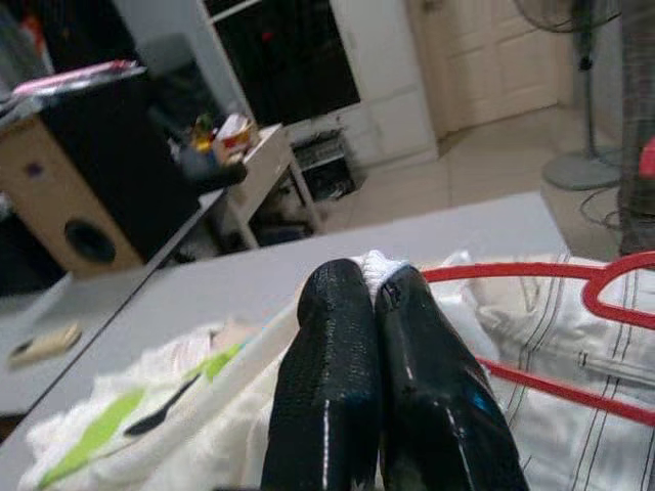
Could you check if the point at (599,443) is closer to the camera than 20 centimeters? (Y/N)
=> N
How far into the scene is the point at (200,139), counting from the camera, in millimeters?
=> The camera is 1118 millimeters from the point at (200,139).
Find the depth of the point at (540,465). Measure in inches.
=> Somewhere near 11.2 inches.
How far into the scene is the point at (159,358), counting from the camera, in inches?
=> Looks like 19.5 inches.
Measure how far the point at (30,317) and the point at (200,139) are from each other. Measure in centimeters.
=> They're about 58.1 centimeters apart.
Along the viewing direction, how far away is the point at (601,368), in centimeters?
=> Approximately 31.4 centimeters.
